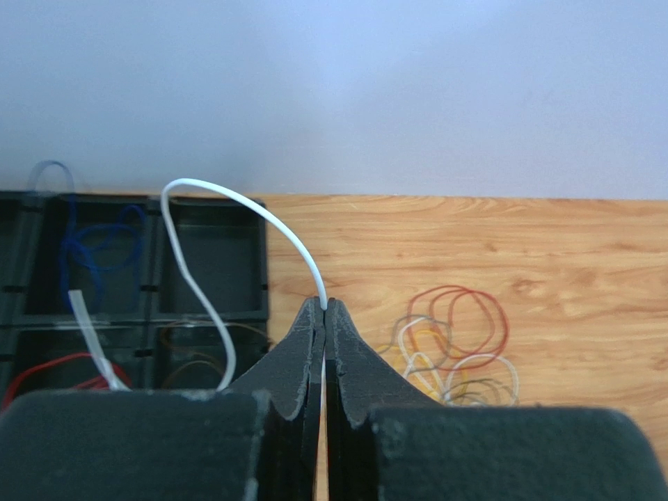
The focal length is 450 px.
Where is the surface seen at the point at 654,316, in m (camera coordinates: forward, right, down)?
(0.693, 0.492, 0.101)

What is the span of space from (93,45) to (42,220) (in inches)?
7.50

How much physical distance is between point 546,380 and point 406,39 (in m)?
0.467

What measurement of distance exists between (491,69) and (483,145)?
0.136 metres

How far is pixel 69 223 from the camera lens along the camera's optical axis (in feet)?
1.713

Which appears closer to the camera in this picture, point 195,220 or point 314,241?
point 195,220

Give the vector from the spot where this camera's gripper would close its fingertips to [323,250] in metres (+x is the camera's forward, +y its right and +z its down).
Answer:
(0.460, -0.011, -0.021)

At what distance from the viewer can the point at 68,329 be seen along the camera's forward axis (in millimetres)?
420

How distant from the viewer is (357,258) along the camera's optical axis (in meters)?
0.616

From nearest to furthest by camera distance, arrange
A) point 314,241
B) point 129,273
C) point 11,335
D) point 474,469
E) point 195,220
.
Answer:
point 474,469 → point 11,335 → point 129,273 → point 195,220 → point 314,241

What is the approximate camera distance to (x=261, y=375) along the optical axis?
84 millimetres

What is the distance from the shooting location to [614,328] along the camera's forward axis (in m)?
0.666

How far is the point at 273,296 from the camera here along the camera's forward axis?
566mm

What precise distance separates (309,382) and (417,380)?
511mm

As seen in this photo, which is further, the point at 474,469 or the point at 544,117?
the point at 544,117

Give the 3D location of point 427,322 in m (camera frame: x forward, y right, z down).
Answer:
(0.599, 0.124, 0.095)

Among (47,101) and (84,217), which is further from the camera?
(84,217)

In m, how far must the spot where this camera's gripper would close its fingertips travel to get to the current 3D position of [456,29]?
0.363

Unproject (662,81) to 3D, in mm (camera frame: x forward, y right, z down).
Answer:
(513, 372, -192)

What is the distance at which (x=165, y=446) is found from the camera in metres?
0.030

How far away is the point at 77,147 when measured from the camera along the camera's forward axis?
493 millimetres

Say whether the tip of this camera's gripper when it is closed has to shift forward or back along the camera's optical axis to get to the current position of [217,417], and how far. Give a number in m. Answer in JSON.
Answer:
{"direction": "back", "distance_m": 0.117}

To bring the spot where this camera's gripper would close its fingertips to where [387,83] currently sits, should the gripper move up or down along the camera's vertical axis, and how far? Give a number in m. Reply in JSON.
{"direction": "up", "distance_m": 0.191}

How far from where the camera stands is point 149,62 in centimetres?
40.6

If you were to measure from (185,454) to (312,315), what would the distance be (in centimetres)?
9.5

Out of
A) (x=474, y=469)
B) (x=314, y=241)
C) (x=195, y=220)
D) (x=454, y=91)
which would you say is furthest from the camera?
(x=314, y=241)

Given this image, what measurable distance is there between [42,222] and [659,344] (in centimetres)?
83.4
